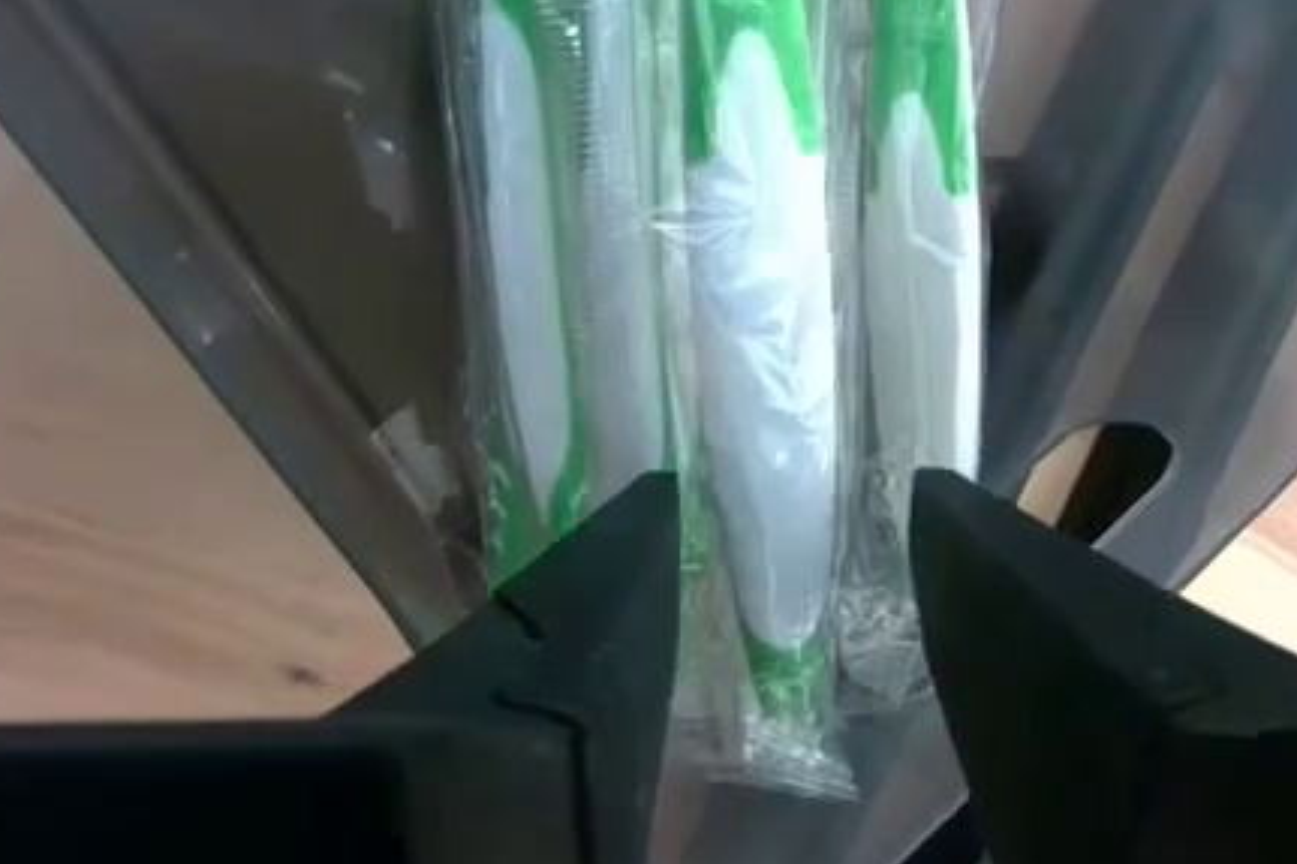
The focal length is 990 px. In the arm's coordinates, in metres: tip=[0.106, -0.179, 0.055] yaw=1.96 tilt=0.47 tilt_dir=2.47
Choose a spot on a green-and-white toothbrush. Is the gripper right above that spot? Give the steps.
Green-and-white toothbrush: at (753, 335)
Spot straight below the gripper: (819, 520)
Gap right in the image: about -0.012 m
Gap up in the image: about 0.022 m
Image right, in the arm's axes = (cos(yaw), sin(yaw)) = (cos(1.96), sin(1.96)) = (-0.379, 0.925)
Image up, in the arm's axes = (-sin(yaw), cos(yaw)) = (-0.925, -0.379)
Move = gap right * image right + gap up * image up = -0.012 * (-0.379, 0.925) + 0.022 * (-0.925, -0.379) = (-0.016, -0.019) m
Target = tip + move = (0.106, -0.179) + (-0.016, -0.019) = (0.090, -0.198) m
Length of the move = sqrt((-0.016)^2 + (-0.019)^2) = 0.025 m
Lined up (within 0.02 m)? 0.025 >= 0.02, so no
